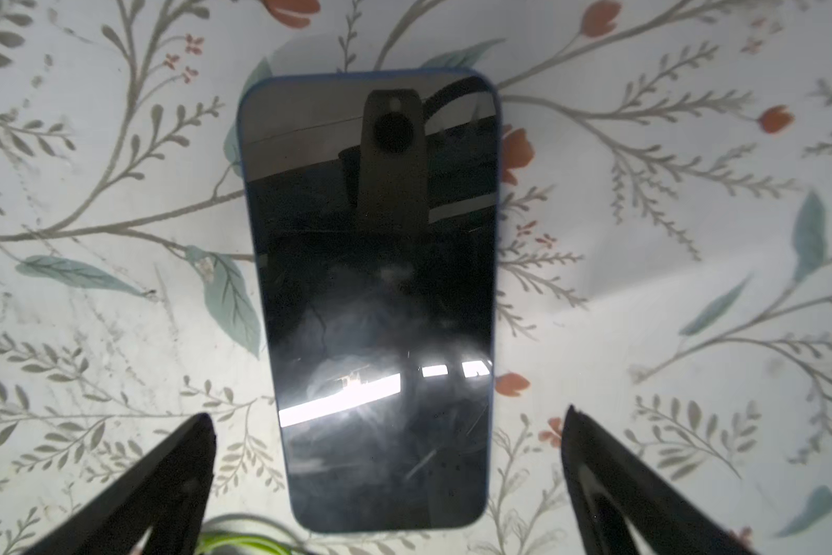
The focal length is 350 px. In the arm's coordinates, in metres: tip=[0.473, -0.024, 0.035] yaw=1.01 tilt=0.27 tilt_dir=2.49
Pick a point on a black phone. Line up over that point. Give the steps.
Black phone: at (370, 154)
Where the gripper would land: (395, 375)
Gap right in the picture ~ -0.008 m
Gap up in the picture ~ 0.069 m
Picture right, in the arm's axes = (cos(yaw), sin(yaw)) = (cos(1.01), sin(1.01)) = (0.532, 0.847)
Picture up, in the arm's axes = (-sin(yaw), cos(yaw)) = (-0.847, 0.532)
Move = gap right * picture right + gap up * picture up = -0.008 * (0.532, 0.847) + 0.069 * (-0.847, 0.532) = (-0.063, 0.030) m
New position = tip + move = (0.473, -0.024) + (-0.063, 0.030) = (0.410, 0.006) m
Distance to move = sqrt((-0.063)**2 + 0.030**2) = 0.070 m
Lined up before moving (within 0.02 m)? 0.070 >= 0.02, so no
